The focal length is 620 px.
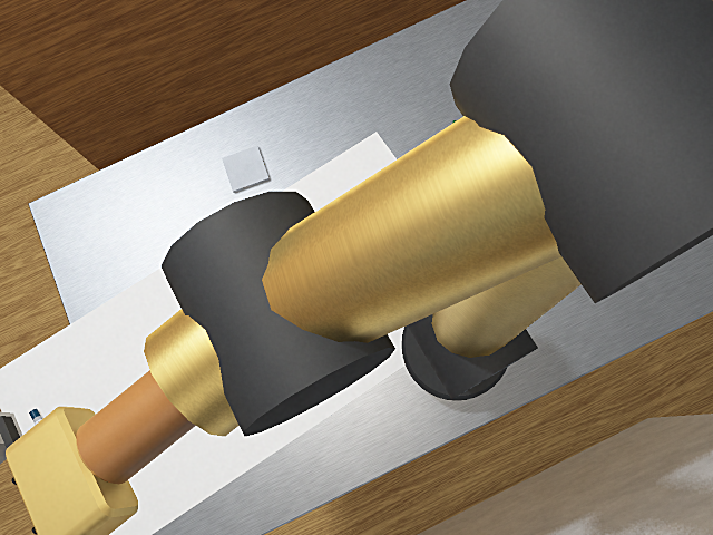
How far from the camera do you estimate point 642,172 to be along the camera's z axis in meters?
0.209

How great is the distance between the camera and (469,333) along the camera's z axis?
0.503 meters

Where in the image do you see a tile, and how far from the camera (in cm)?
(245, 168), 86.8 cm

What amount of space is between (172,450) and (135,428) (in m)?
0.453

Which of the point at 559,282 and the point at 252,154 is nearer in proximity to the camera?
the point at 559,282

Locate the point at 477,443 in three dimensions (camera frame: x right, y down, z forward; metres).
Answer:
(0.322, 0.467, 1.658)

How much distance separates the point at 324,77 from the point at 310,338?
658 millimetres

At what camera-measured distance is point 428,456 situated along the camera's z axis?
165.9cm

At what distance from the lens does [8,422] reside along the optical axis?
41.1 centimetres

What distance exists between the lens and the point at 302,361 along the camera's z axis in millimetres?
320

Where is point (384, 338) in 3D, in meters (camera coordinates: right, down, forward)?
(0.016, 0.040, 0.355)

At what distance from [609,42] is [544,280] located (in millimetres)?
153

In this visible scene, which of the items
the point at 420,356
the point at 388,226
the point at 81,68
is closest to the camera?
the point at 388,226

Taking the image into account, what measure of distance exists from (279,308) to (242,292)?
0.023 meters

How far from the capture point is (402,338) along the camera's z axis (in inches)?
30.08

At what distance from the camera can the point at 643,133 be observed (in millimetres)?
209

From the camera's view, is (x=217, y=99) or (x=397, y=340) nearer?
(x=397, y=340)

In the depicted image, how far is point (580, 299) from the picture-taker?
2.596 ft
